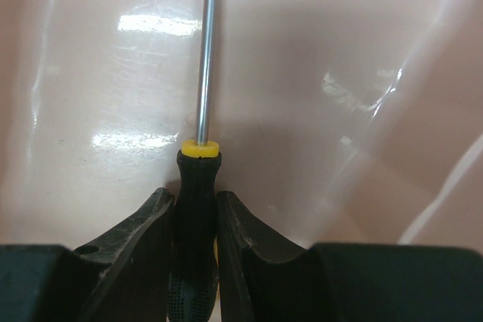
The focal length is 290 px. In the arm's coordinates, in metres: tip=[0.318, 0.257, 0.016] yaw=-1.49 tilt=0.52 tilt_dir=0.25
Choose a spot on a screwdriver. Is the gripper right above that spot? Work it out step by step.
Screwdriver: at (194, 273)
Spot straight below the gripper: (195, 196)
Offset right in the image ~ 0.003 m
Offset up in the image ~ -0.025 m
Image right, in the arm's axes = (cos(yaw), sin(yaw)) = (cos(-1.49), sin(-1.49)) = (0.081, -0.997)
Image up, in the arm's axes = (-sin(yaw), cos(yaw)) = (0.997, 0.081)
Move = offset right * image right + offset up * image up = 0.003 * (0.081, -0.997) + (-0.025) * (0.997, 0.081) = (-0.025, -0.005) m
Target = tip + move = (0.318, 0.257) + (-0.025, -0.005) = (0.293, 0.252) m
Length of the move = sqrt((-0.025)**2 + (-0.005)**2) = 0.025 m
Lined up (within 0.02 m)? 0.025 >= 0.02, so no
